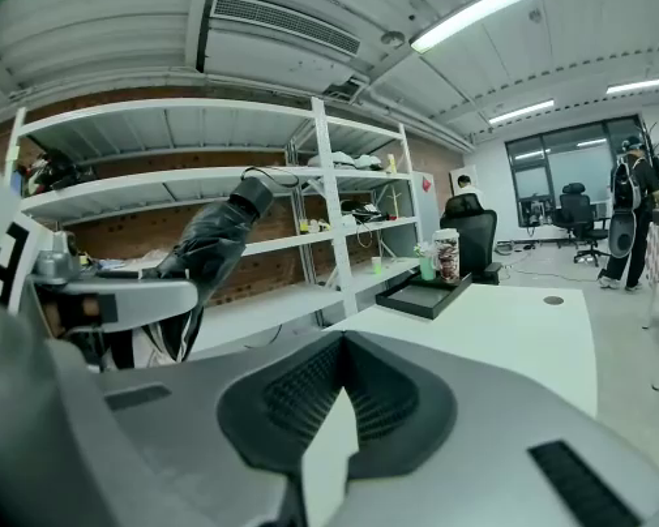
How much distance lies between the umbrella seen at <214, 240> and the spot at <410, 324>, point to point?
50 centimeters
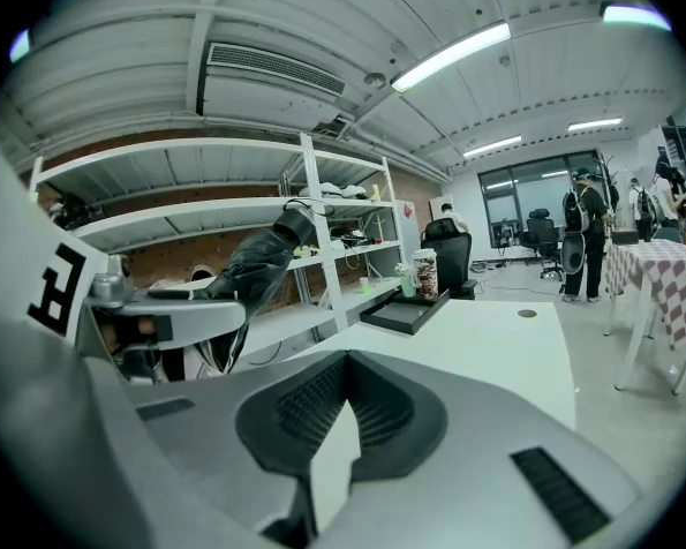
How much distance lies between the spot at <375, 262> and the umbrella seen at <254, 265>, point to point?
216 centimeters
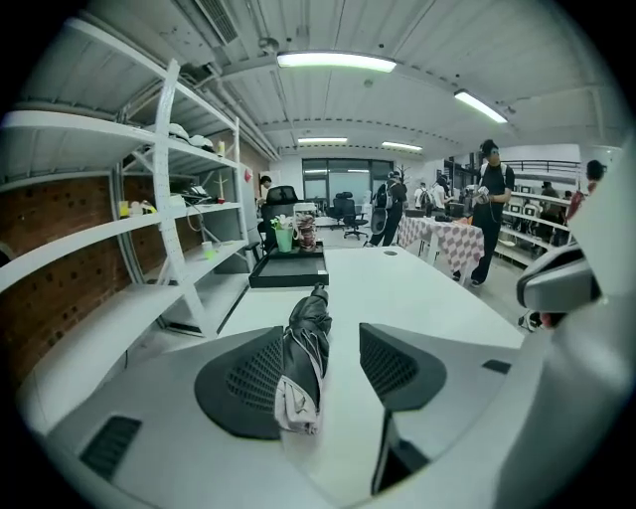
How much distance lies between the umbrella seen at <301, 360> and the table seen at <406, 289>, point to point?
33 centimeters
